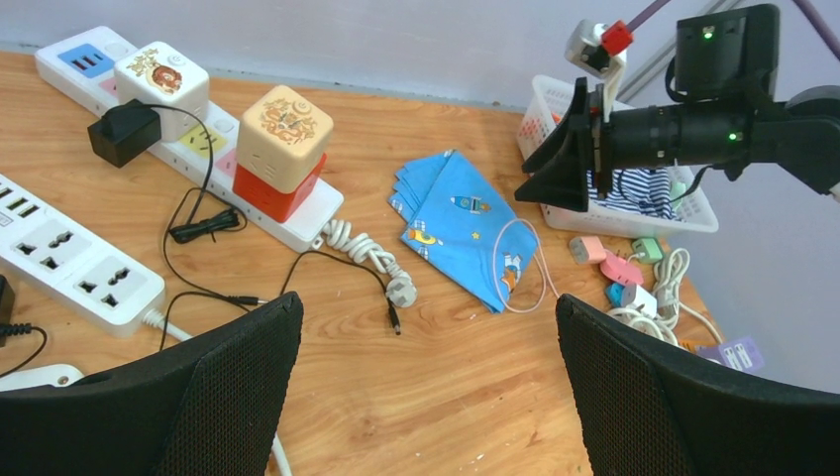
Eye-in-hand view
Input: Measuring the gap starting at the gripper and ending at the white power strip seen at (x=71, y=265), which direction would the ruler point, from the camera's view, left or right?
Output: Left.
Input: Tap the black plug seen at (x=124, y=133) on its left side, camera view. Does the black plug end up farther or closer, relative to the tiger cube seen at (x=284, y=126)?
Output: Closer.
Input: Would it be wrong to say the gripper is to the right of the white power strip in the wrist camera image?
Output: No.
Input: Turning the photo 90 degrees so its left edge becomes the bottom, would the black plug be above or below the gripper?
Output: Below.
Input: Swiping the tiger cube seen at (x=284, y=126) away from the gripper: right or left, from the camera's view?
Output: Left.
